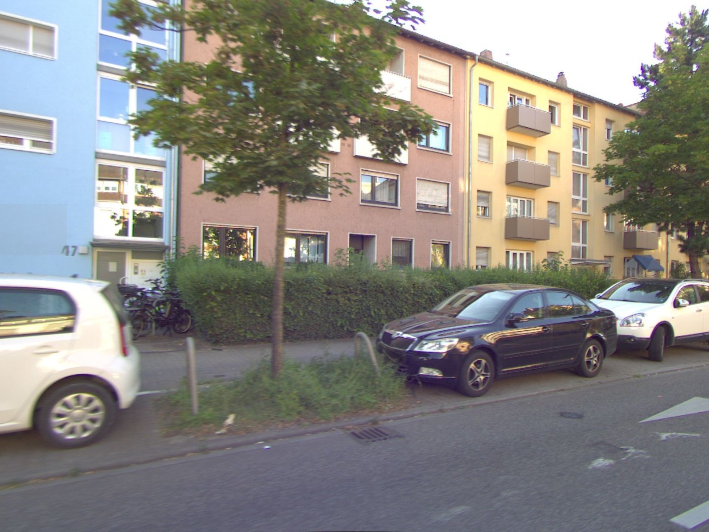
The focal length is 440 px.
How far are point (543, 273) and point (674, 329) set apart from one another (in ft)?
15.0

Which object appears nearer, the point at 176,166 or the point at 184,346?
the point at 184,346

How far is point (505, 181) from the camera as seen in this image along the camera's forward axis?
23.0 meters

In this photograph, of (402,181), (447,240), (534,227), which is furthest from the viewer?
(534,227)

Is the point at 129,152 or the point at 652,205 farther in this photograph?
the point at 129,152

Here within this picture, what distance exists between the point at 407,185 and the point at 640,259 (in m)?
17.5

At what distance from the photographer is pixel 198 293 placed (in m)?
8.47

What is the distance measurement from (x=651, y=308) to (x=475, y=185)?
14.2 m

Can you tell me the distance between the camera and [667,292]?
29.9 feet

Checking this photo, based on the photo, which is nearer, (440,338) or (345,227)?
(440,338)

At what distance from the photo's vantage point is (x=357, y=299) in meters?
10.2

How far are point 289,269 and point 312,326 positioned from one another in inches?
53.2

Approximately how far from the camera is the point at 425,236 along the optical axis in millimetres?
20570

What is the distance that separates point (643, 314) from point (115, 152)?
15398 mm

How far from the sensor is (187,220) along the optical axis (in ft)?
50.4

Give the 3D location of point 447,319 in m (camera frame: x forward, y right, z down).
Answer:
(6.48, 1.39, 0.77)

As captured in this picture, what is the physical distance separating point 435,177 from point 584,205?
1212cm

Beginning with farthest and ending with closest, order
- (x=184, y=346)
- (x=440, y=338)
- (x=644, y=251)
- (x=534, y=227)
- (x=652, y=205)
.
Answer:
(x=644, y=251) → (x=534, y=227) → (x=652, y=205) → (x=184, y=346) → (x=440, y=338)

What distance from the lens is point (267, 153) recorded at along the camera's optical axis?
5366 millimetres

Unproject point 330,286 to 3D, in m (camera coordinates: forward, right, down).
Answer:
(9.85, -0.54, 0.44)

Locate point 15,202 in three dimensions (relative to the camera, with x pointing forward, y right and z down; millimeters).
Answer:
(12871, -9968, -1797)

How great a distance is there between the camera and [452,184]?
845 inches

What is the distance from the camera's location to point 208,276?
8613 millimetres
